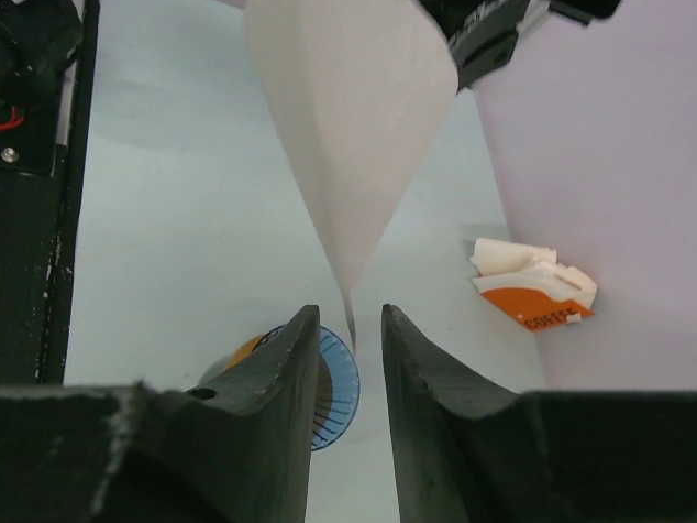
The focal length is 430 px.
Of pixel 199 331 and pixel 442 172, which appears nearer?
pixel 199 331

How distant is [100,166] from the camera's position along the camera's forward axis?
502mm

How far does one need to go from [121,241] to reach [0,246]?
10.7cm

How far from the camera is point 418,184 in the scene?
2.474 feet

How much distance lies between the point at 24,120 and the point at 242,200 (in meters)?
0.25

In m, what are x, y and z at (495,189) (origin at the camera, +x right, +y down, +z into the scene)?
(0.294, -0.143, 0.858)

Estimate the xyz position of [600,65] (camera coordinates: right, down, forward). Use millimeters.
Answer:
(419, -325, 703)

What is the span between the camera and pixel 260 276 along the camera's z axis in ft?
1.80

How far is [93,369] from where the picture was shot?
1.409 feet

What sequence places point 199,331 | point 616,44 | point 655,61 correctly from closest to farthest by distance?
point 199,331, point 655,61, point 616,44

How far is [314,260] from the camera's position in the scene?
59.8 cm

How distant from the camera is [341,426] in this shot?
1.082 feet

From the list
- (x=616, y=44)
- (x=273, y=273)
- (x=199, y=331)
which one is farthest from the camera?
(x=616, y=44)

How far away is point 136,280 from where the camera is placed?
47.8 cm

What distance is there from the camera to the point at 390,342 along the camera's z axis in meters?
0.11

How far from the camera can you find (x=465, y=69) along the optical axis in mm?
205

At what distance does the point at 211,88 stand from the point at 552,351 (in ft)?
2.28

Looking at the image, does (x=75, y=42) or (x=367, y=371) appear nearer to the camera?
(x=75, y=42)

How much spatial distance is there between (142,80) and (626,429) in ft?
2.16

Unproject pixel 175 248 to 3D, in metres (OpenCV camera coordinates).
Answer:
(-0.206, -0.016, 0.511)

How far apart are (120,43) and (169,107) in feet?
0.35

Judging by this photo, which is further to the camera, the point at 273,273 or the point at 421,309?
the point at 421,309

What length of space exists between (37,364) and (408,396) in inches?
17.96
